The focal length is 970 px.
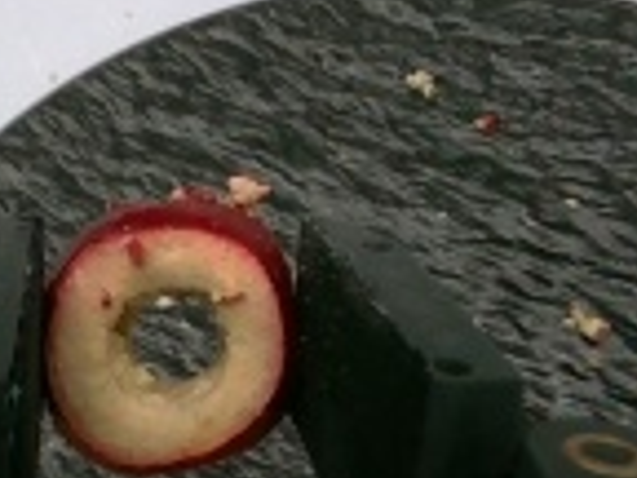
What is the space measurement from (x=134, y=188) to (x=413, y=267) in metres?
0.108

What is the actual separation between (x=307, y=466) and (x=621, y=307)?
2.23 inches

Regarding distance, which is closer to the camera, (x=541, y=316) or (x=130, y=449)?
(x=130, y=449)

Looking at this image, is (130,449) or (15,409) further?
(130,449)

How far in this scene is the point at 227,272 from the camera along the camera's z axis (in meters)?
0.097

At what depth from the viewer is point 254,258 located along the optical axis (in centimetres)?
9.7

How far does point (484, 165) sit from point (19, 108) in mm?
109

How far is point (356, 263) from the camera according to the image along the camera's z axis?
0.303 feet

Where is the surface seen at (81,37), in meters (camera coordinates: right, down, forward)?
(-0.058, -0.049, 0.229)

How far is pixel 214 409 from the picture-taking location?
0.095 m

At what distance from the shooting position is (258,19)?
0.633 ft

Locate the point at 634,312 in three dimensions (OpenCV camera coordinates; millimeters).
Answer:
(48, 12, 169)

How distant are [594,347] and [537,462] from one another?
0.334ft

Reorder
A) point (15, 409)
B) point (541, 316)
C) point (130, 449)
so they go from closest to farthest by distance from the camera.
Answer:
point (15, 409) → point (130, 449) → point (541, 316)

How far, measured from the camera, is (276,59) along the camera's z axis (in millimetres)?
192

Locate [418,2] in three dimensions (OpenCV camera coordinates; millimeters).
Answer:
(17, -45, 189)

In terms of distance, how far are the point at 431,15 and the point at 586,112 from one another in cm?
3.3

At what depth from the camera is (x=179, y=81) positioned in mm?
193

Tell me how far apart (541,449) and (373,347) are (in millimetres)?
17

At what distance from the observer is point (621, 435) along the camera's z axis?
3.00 inches

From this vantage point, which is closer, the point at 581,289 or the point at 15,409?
the point at 15,409

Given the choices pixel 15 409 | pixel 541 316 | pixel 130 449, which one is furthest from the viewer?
pixel 541 316

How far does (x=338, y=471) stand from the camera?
9.1cm
